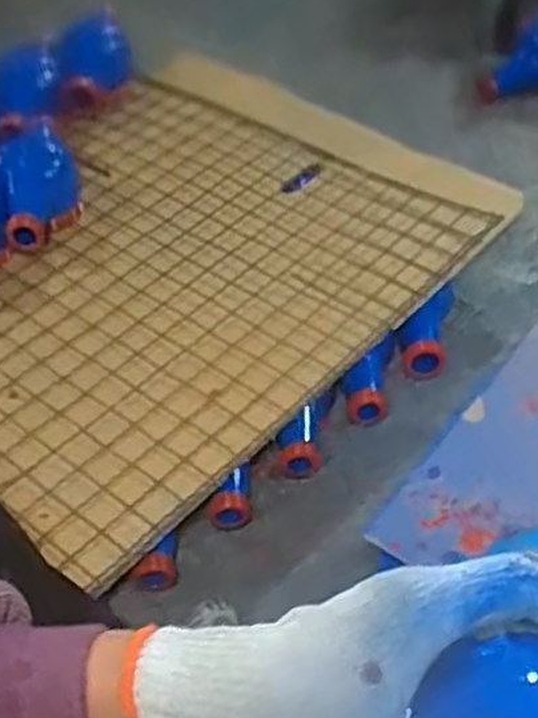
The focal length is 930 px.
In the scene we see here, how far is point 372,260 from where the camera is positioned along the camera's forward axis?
1017 mm

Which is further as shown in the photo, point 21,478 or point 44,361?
point 44,361

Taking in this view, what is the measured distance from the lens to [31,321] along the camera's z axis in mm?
1012

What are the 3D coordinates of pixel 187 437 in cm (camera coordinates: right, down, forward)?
(-7.7, 7.4, 87.1)

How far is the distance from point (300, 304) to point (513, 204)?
27.0 centimetres

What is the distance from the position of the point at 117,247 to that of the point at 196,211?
99 millimetres

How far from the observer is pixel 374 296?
984mm

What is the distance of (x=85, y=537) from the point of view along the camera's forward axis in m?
0.812

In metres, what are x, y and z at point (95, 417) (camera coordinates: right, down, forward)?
(-0.168, 0.058, 0.908)

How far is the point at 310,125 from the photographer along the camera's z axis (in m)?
1.191

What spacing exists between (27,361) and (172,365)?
15.6 centimetres

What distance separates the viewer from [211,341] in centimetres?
97.3

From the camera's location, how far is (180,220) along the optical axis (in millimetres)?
1083

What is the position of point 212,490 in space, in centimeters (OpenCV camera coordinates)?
(-5.2, 12.2, 85.1)

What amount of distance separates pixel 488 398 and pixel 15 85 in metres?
0.862

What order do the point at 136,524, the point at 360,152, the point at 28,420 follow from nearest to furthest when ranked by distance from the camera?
the point at 136,524, the point at 28,420, the point at 360,152

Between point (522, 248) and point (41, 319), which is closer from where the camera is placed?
point (41, 319)

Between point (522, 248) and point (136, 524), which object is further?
point (522, 248)

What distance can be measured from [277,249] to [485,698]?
0.798 meters

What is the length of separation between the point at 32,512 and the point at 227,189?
47.1cm

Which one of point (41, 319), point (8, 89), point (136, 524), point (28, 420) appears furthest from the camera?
point (8, 89)

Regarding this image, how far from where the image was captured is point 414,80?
1402 millimetres

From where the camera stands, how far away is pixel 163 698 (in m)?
0.297
